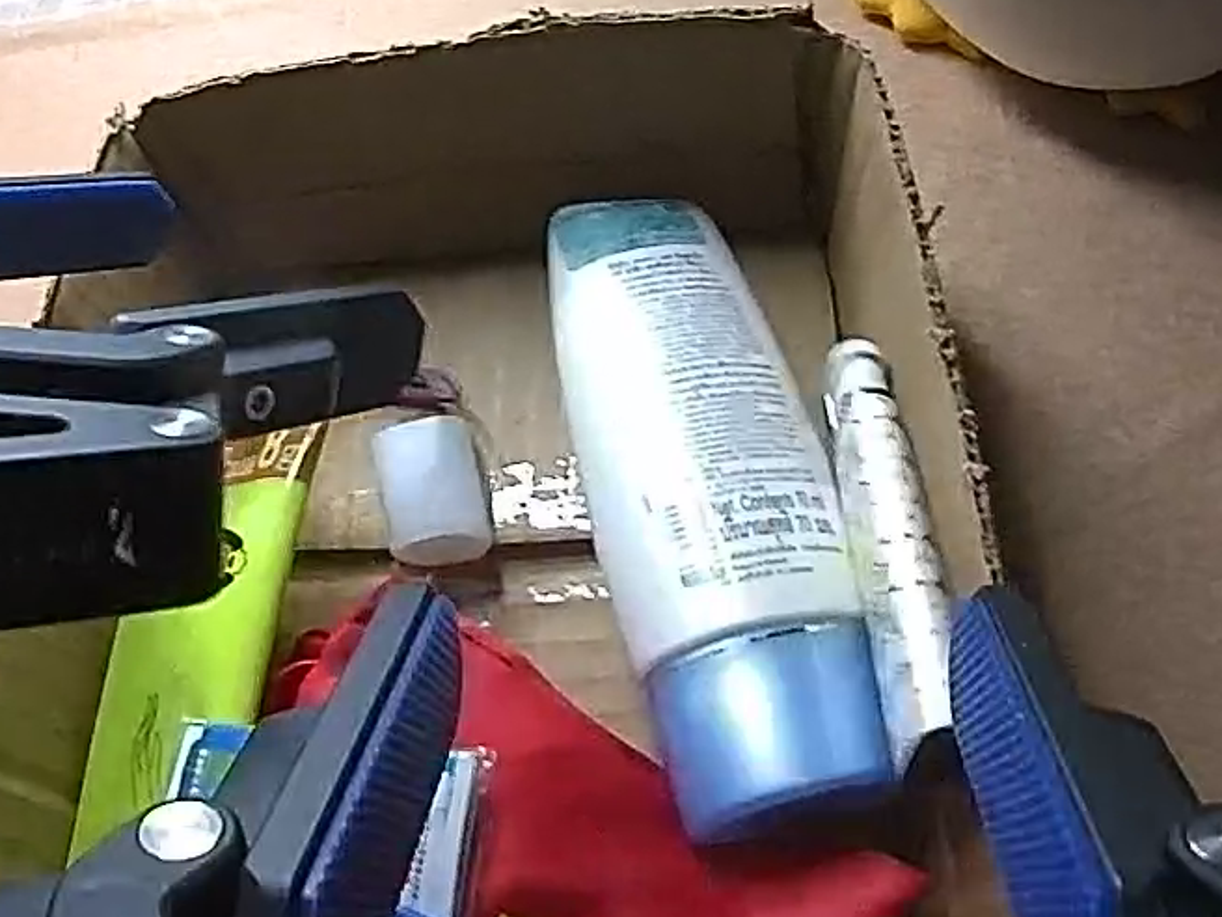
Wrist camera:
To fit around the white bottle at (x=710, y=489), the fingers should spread 0.044 metres.
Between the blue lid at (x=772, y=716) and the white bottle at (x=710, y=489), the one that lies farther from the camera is the white bottle.
